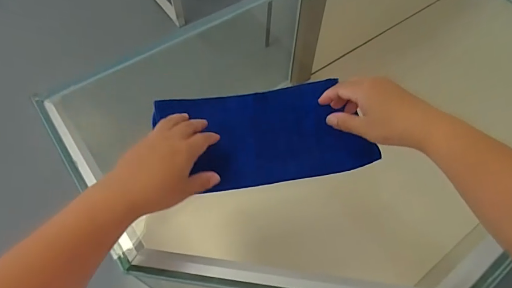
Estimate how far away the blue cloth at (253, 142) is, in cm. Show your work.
Edges: (154, 101), (381, 156)
True size: about 30.5 cm
Size in pixels = sqrt((381 - 154)^2 + (156 - 101)^2) = 234 px
Focal length: about 350 px
Depth = focal length * true size / size in pixels = 350 * 30.5 / 234 = 45.6 cm
